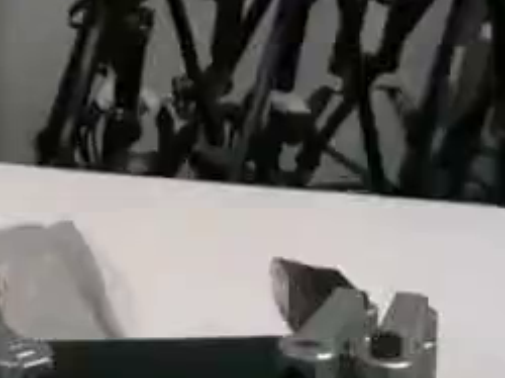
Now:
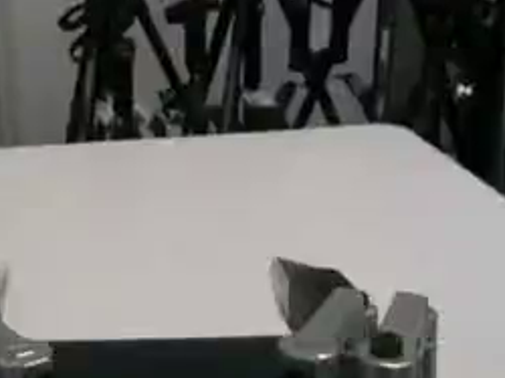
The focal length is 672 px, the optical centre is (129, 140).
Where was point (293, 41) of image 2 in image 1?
[340, 40]
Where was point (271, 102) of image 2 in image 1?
[302, 107]
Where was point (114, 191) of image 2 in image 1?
[99, 283]
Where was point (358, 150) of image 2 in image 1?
[481, 254]
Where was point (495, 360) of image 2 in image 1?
out of view
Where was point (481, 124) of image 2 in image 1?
out of view
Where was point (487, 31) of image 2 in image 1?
out of view
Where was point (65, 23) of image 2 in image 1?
out of view
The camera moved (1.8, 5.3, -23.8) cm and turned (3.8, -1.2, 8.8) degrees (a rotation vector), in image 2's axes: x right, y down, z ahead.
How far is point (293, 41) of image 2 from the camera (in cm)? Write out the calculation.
Same point in image 1: (340, 40)
Lens distortion: small
Corrected for the turn = (340, 40) rotated by (-3.8, 1.2, -8.8) degrees = (339, 53)
Disparity in x = 339 - 293 = 46 px
Pixels from centre = 339 - 129 = 210 px
Depth = (focal length * move right - pixels from centre * move ahead) / disparity = (672 * 1.8 - 210 * (-23.8)) / 46 = (1209.6 - (-4998)) / 46 = 6207.6 / 46 = 134.9 cm
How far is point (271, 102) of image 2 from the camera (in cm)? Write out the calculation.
Same point in image 1: (302, 107)
Lens distortion: small
Corrected for the turn = (302, 107) rotated by (-3.8, 1.2, -8.8) degrees = (313, 124)
Disparity in x = 313 - 271 = 42 px
Pixels from centre = 313 - 129 = 184 px
Depth = (focal length * move right - pixels from centre * move ahead) / disparity = (672 * 1.8 - 184 * (-23.8)) / 42 = (1209.6 - (-4379.2)) / 42 = 5588.8 / 42 = 133.1 cm
